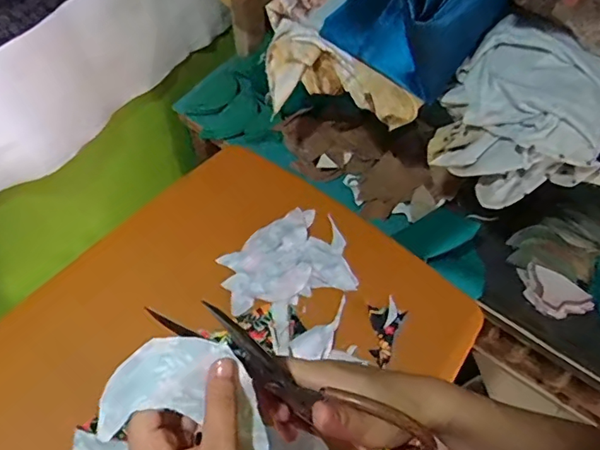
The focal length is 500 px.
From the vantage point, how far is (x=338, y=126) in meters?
0.938

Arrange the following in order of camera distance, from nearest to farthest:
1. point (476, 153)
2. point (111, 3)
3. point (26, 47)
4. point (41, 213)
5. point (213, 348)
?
1. point (213, 348)
2. point (476, 153)
3. point (26, 47)
4. point (111, 3)
5. point (41, 213)

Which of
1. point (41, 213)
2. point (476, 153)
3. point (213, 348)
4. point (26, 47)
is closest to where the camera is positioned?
point (213, 348)

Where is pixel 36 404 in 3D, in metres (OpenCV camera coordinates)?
(-0.437, 0.300, 0.850)

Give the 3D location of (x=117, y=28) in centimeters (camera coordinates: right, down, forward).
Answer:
(-30.4, -32.9, 84.5)

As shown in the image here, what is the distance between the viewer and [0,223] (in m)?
0.897

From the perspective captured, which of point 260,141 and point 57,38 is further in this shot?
point 260,141

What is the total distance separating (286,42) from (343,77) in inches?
3.62

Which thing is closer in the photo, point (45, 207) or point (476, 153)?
point (476, 153)

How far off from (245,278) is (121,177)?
511 mm

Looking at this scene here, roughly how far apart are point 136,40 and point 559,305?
80.8cm

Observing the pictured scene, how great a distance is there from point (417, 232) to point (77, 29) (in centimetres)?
63.6

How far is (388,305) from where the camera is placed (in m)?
0.653

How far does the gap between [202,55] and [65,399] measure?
71.8 centimetres

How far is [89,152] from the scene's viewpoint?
38.85 inches

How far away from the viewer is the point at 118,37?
2.795 ft

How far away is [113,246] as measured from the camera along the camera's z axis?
927 millimetres

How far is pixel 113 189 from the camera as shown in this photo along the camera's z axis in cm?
104.8

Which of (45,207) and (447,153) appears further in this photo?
(45,207)

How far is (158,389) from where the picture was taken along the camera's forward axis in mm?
282

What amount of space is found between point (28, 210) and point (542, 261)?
2.931ft

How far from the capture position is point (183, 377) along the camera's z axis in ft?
0.954

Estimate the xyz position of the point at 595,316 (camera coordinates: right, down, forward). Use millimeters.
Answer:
(438, 135, 724)
